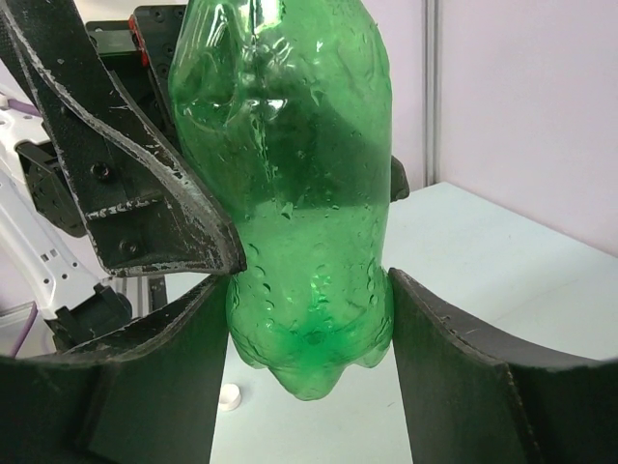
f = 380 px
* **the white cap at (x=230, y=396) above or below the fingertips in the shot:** below
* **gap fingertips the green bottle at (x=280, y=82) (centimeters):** 8.3
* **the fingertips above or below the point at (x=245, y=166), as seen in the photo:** below
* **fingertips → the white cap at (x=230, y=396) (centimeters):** 39.2
